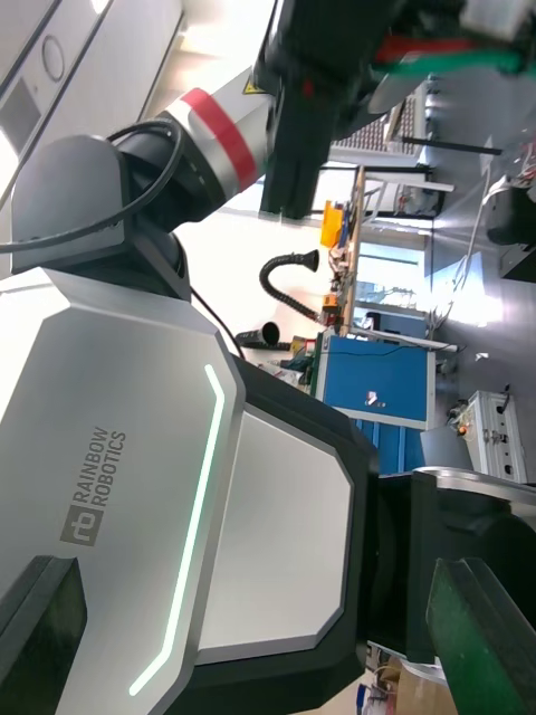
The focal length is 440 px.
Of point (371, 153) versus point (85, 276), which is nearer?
point (85, 276)

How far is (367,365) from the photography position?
2.743 metres

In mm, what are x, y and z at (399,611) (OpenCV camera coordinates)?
(101, 186, 319)

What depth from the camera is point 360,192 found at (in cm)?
320.8

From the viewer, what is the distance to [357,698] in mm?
2018

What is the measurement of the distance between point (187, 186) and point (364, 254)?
3.872m

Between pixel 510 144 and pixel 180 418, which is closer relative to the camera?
pixel 180 418

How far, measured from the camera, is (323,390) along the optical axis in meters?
2.676

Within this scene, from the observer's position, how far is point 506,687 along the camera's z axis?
69 millimetres

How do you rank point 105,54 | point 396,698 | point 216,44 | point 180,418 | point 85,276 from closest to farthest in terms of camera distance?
point 180,418 → point 85,276 → point 396,698 → point 105,54 → point 216,44

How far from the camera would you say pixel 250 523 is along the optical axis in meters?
0.255

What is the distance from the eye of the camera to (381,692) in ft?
6.203

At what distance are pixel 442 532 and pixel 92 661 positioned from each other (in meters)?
0.264

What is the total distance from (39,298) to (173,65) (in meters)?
5.071

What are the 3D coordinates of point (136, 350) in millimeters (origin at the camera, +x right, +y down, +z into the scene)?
(-70, -5, 248)

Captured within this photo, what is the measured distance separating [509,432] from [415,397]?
0.794 m

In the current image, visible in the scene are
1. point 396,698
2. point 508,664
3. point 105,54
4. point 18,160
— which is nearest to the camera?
point 508,664

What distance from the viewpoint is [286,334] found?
3.734 m

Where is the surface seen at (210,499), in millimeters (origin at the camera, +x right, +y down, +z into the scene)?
(-28, 78, 242)

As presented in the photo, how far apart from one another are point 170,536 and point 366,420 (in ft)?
8.186

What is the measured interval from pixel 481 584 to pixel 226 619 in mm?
188

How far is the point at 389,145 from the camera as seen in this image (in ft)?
11.808

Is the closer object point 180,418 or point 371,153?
point 180,418
